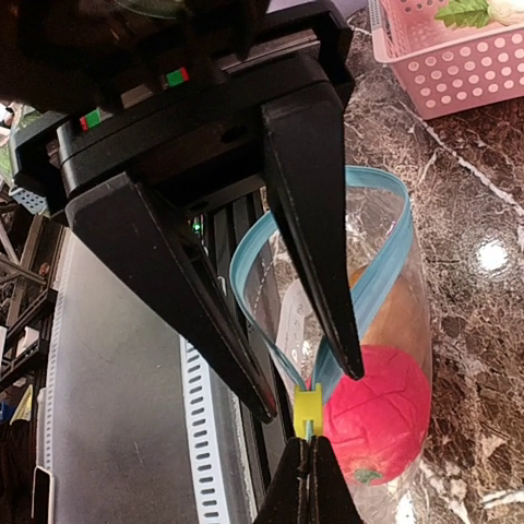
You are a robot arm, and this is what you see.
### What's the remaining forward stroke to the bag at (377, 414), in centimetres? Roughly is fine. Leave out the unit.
4

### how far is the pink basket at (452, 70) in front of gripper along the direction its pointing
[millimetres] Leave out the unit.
244

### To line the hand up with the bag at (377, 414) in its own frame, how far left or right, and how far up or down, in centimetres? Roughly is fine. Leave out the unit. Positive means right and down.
[+3, +3]

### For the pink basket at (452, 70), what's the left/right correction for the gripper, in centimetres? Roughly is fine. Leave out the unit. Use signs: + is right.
+12

